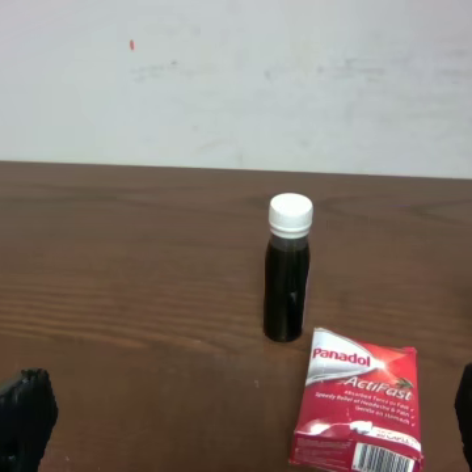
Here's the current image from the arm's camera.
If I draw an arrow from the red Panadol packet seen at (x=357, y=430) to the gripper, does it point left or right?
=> left
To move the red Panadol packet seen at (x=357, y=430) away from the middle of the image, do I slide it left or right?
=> right
